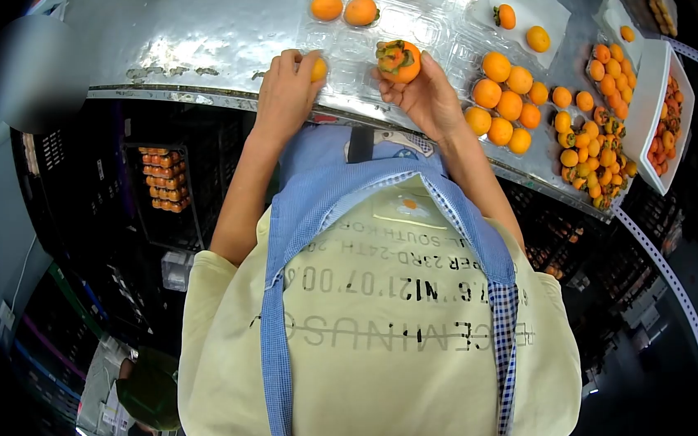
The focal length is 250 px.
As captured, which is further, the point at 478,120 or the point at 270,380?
the point at 478,120

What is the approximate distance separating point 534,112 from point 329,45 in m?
0.38

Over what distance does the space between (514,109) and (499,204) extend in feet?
0.63

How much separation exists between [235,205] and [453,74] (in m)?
0.39

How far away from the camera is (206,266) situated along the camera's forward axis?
0.818 feet

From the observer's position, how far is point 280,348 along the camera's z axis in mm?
139

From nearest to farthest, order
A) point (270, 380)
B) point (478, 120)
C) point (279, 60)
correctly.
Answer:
1. point (270, 380)
2. point (279, 60)
3. point (478, 120)

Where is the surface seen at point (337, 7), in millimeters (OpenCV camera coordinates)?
(-21, -298, 270)

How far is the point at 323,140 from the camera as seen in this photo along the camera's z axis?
1.113 ft

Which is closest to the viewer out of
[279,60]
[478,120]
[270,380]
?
[270,380]

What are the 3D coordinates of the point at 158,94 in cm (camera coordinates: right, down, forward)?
(-34.9, -21.6, 32.0)

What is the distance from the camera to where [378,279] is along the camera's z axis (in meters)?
0.16

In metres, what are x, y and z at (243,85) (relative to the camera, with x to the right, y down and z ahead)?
(-0.178, -0.218, 0.355)

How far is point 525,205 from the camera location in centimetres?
101.2

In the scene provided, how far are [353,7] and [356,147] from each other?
21.0 cm

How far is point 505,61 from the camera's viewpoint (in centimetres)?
29.7

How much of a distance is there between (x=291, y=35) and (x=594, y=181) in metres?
0.78

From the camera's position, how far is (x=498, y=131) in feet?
1.20

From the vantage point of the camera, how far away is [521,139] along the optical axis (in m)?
0.37

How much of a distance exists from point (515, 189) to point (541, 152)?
0.79 m

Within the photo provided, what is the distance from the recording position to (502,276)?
0.17 metres

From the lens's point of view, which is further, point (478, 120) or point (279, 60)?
point (478, 120)
